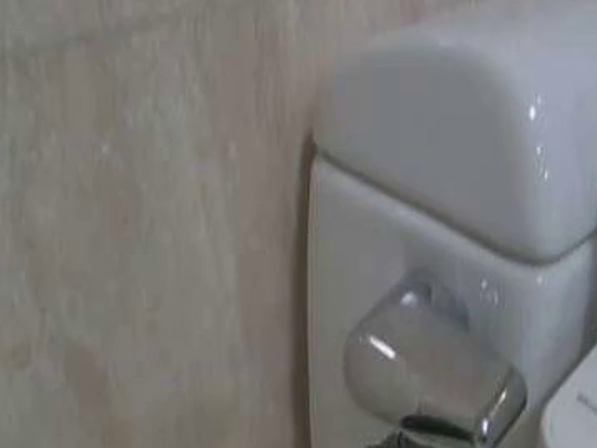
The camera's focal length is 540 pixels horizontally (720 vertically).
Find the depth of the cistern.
20.9 cm

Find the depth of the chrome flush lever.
21.5 cm

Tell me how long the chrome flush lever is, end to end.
7.3 cm

